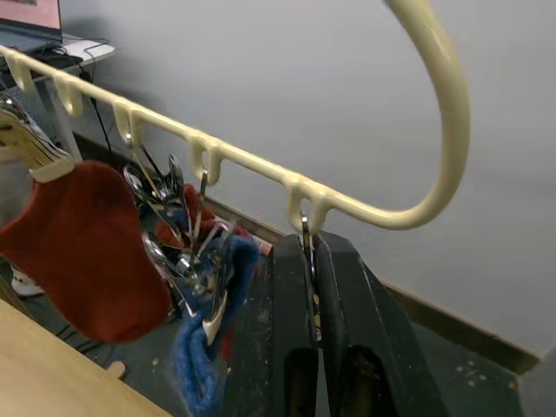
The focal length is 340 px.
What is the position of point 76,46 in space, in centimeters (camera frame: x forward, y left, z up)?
(98.4, 59.4, 47.1)

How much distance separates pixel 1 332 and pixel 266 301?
38.7 cm

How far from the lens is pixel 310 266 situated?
8.7 cm

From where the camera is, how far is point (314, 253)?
9.1 cm

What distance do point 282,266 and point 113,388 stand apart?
0.309m

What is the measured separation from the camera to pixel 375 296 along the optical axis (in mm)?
70

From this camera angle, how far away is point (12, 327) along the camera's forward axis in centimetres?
33.1

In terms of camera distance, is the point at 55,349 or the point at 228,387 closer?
the point at 228,387

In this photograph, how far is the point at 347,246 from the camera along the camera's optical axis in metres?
0.085

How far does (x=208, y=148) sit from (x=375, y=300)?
3.01 inches

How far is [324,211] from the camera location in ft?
0.331

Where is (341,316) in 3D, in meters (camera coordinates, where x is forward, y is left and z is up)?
(0.065, -0.012, -0.021)

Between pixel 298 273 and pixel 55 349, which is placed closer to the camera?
pixel 298 273

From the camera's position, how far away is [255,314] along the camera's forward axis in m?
0.066

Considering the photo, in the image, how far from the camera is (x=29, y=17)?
3.271ft
